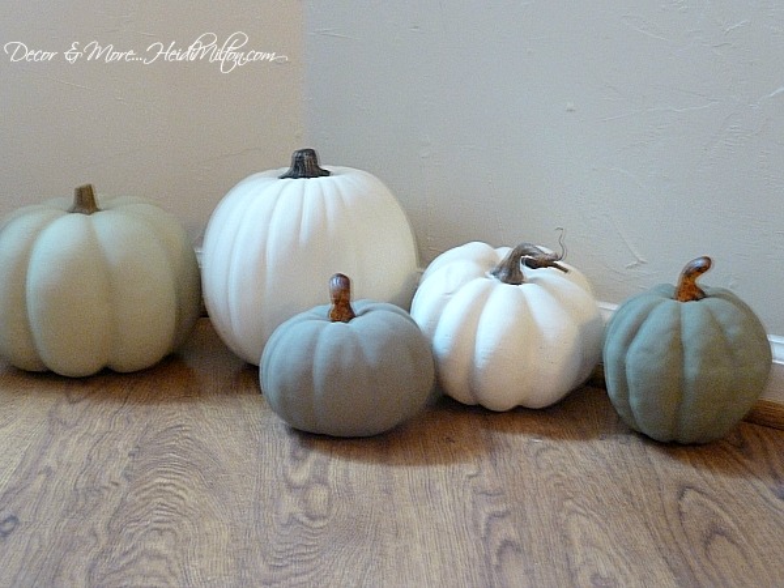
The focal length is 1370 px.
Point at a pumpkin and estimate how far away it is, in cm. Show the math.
Pixel: (302, 248)
Edges: (203, 285), (401, 209)
Apparent size = sqrt((401 - 203)**2 + (285 - 209)**2) = 212 px
Real size ~ 22.4 cm
Distance from the camera = focal length * real size / apparent size = 1370 * 22.4 / 212 = 144.8 cm
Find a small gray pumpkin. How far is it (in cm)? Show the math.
Pixel: (348, 367)
Edges: (260, 374), (433, 361)
Apparent size = sqrt((433 - 260)**2 + (374 - 361)**2) = 173 px
Real size ~ 16.7 cm
Distance from the camera = focal length * real size / apparent size = 1370 * 16.7 / 173 = 132.2 cm
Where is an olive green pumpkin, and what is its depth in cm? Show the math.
Pixel: (685, 359)
Edges: (638, 430), (731, 292)
Apparent size = sqrt((731 - 638)**2 + (430 - 292)**2) = 166 px
Real size ~ 15.8 cm
Distance from the camera = focal length * real size / apparent size = 1370 * 15.8 / 166 = 130.4 cm
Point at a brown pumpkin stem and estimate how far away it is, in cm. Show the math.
Pixel: (524, 258)
Edges: (490, 272), (559, 256)
Apparent size = sqrt((559 - 490)**2 + (272 - 256)**2) = 71 px
Real size ~ 7.3 cm
Distance from the camera = focal length * real size / apparent size = 1370 * 7.3 / 71 = 140.9 cm
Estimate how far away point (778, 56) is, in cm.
132.2
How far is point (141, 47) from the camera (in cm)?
161.0
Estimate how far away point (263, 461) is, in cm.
130.4
